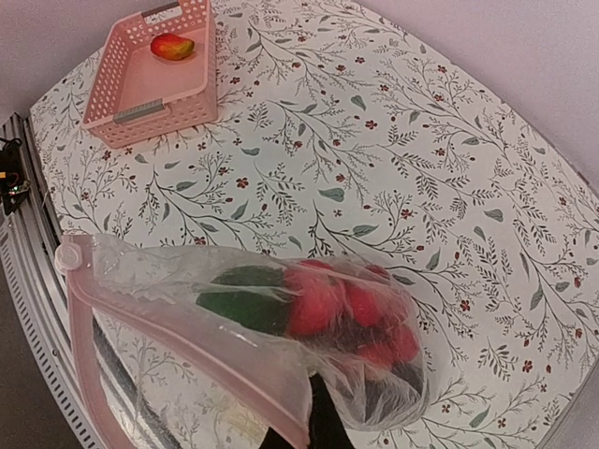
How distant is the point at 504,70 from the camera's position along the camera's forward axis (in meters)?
0.421

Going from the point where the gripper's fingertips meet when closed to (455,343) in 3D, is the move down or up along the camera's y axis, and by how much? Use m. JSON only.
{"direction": "down", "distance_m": 0.092}

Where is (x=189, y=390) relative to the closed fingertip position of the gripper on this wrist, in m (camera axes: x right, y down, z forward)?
(-0.135, 0.149, 0.237)

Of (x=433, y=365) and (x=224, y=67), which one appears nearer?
(x=433, y=365)

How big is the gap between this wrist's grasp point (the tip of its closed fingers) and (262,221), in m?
0.313

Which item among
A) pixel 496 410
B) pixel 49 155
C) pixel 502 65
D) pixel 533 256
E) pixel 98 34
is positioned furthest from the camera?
pixel 98 34

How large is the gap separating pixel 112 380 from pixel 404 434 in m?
0.371

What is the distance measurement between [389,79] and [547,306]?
41.8cm

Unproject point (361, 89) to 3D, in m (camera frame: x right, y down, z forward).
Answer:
(0.094, -0.208, 0.464)

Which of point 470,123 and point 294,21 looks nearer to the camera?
point 470,123

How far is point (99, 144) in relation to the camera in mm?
467

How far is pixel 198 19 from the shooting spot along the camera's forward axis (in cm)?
52.5

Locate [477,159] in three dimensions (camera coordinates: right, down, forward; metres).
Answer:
(0.257, -0.092, 0.410)

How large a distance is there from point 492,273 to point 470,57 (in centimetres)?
37.6

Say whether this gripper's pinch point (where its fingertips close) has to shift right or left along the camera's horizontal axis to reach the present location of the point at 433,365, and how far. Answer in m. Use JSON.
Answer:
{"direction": "right", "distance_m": 0.153}

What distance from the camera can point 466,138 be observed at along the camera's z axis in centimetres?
42.3

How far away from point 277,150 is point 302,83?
0.433ft

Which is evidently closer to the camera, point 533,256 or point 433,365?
point 433,365

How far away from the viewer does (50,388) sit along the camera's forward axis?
1.074 ft

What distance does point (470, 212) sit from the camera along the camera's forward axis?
0.384 metres

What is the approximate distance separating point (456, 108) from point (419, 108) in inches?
2.54

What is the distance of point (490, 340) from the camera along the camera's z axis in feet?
1.071

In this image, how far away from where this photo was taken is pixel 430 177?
15.94 inches

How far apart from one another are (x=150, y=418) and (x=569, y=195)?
683 mm

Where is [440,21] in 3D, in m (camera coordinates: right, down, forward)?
(0.246, -0.356, 0.450)

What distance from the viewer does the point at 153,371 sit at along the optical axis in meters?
0.339

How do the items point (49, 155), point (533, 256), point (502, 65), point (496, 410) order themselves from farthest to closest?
point (49, 155)
point (502, 65)
point (533, 256)
point (496, 410)
